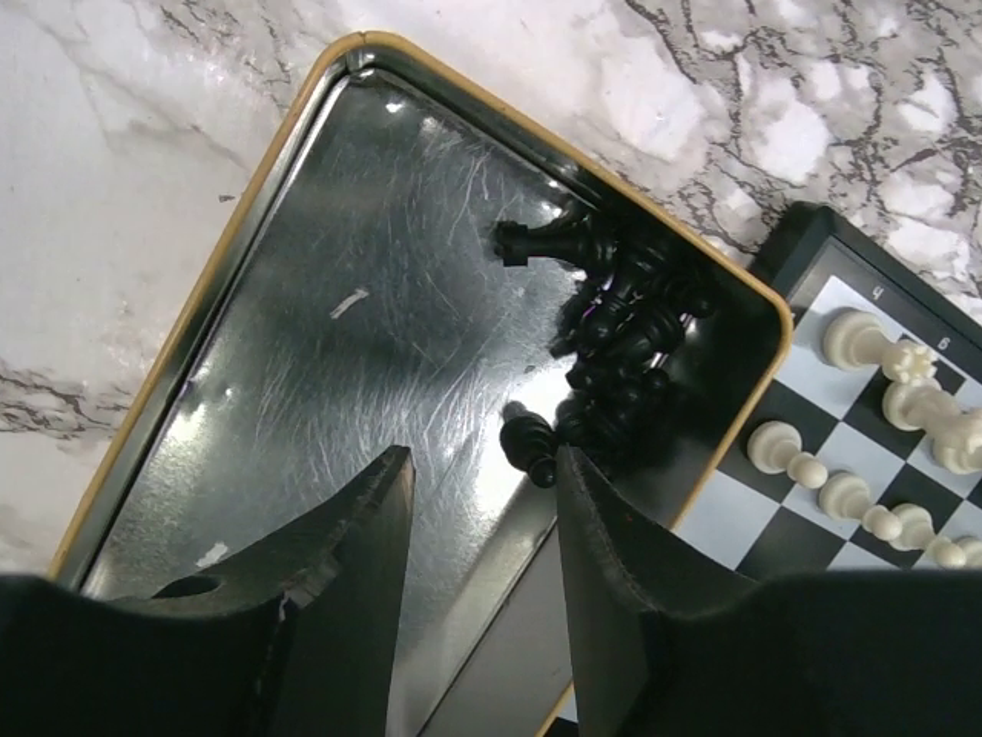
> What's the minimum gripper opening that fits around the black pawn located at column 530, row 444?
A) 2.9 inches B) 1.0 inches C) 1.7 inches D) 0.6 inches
D) 0.6 inches
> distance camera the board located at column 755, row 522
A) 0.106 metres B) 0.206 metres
B) 0.206 metres
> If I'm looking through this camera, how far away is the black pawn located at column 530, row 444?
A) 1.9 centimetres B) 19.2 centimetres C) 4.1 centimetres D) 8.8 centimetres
B) 19.2 centimetres
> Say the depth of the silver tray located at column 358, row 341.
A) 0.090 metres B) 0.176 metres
B) 0.176 metres
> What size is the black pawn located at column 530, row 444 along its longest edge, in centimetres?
2.2 centimetres
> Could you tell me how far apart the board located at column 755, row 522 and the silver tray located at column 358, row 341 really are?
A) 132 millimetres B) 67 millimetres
A) 132 millimetres
